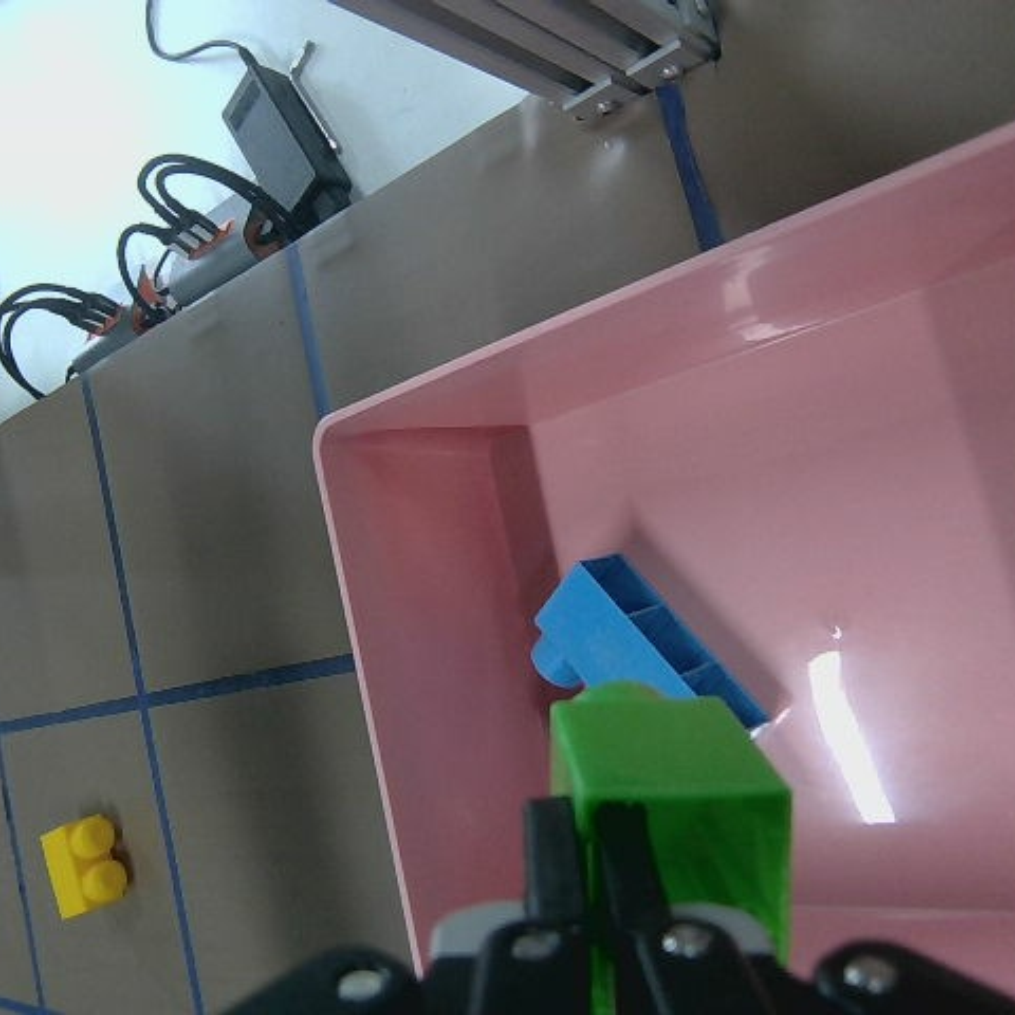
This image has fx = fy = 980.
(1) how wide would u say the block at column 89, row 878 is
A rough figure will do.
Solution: approx. 52 mm
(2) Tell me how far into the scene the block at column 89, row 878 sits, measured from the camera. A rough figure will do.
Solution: approx. 696 mm
